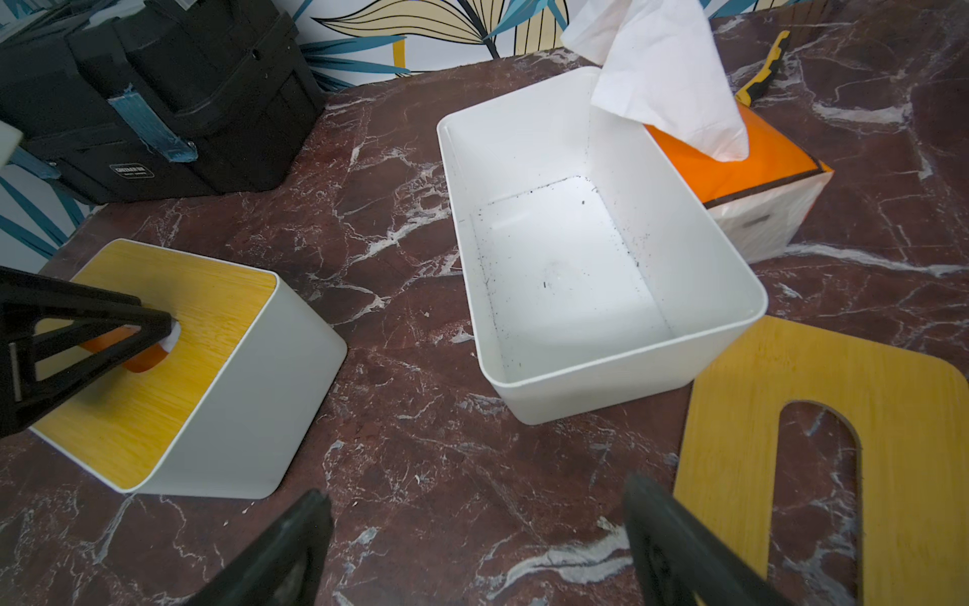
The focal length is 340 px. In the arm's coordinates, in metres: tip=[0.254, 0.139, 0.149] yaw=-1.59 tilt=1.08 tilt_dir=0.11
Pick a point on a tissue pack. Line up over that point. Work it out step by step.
Tissue pack: at (735, 167)
Going straight down, the gripper lands at: (530, 522)
Offset right in the image ~ 0.142 m
Offset up in the image ~ 0.162 m
Image right, in the arm's axes = (cos(yaw), sin(yaw)) = (cos(-1.59), sin(-1.59)) = (-0.019, -1.000)
Image up, in the arm's axes = (-sin(yaw), cos(yaw)) = (1.000, -0.019)
Move = offset right * image right + offset up * image up = 0.142 * (-0.019, -1.000) + 0.162 * (1.000, -0.019) = (0.159, -0.145) m
Goal = tip + move = (0.254, 0.139) + (0.159, -0.145) = (0.413, -0.006) m
Distance to move = sqrt(0.159**2 + (-0.145)**2) = 0.215 m
Lined up already (within 0.02 m)? 0.215 >= 0.02, so no
